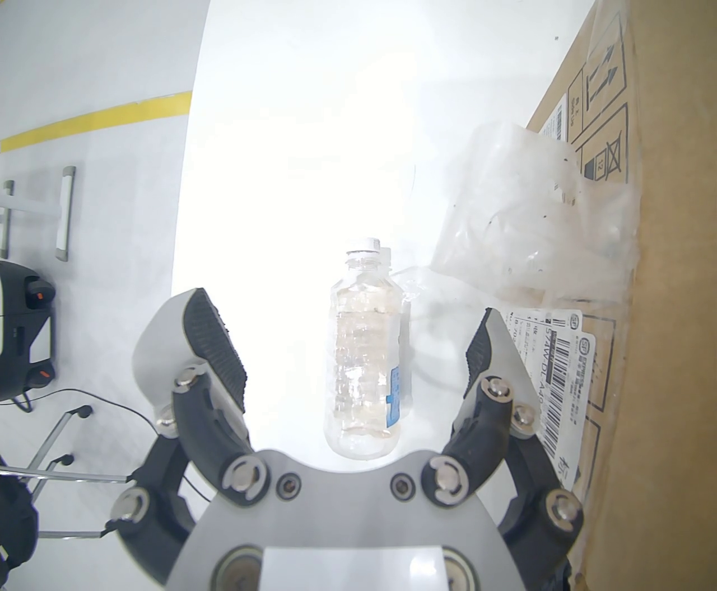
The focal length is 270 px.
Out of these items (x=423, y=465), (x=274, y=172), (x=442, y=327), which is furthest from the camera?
(x=274, y=172)

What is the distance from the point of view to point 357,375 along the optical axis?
0.696ft

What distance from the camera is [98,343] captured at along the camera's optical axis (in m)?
1.164

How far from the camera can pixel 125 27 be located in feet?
3.688

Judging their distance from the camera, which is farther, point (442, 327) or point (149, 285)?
point (149, 285)

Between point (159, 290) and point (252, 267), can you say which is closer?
point (252, 267)

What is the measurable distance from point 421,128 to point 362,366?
0.223 m

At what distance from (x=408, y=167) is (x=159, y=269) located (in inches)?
46.12

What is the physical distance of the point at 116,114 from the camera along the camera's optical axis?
1.120 metres

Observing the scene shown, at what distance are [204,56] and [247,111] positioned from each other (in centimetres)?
10.9

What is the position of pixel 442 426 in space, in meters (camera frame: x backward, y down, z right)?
(-0.246, 0.119, 0.087)

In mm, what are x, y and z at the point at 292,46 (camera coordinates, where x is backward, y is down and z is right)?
(-277, -275, -62)

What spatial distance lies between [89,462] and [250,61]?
186.3 centimetres

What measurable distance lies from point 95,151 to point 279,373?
1586 millimetres

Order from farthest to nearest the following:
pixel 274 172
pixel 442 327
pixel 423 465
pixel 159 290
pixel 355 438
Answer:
pixel 159 290 → pixel 274 172 → pixel 442 327 → pixel 355 438 → pixel 423 465

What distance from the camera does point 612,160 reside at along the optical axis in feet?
0.320

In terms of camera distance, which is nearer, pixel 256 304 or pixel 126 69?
pixel 256 304

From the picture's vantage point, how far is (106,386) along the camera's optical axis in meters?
1.166

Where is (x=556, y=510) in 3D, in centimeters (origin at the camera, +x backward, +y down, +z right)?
(-6.1, 5.3, 5.2)

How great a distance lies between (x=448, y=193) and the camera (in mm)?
241

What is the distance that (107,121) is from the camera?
1134 mm

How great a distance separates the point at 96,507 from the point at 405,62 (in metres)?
2.111

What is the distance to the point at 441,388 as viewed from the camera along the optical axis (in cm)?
24.5
